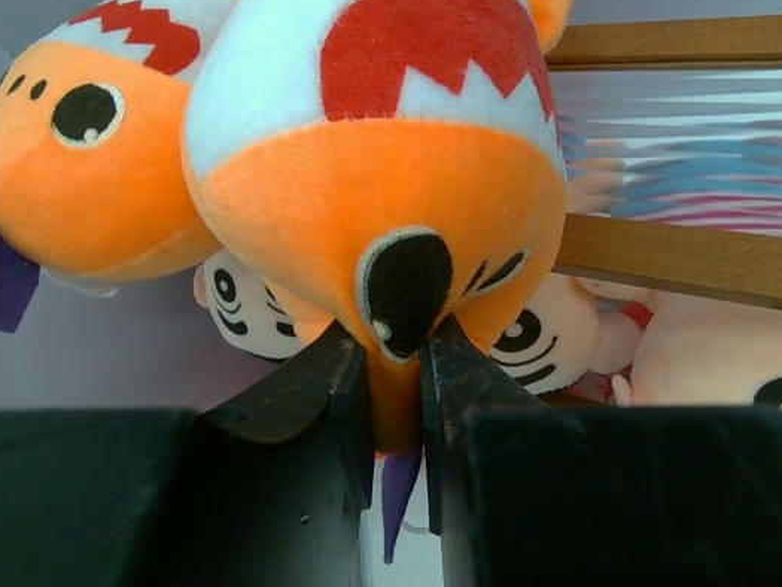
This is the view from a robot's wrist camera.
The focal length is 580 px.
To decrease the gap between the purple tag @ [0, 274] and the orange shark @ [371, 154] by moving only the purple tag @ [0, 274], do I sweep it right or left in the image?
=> right
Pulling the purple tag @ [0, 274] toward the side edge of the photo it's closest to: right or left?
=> left
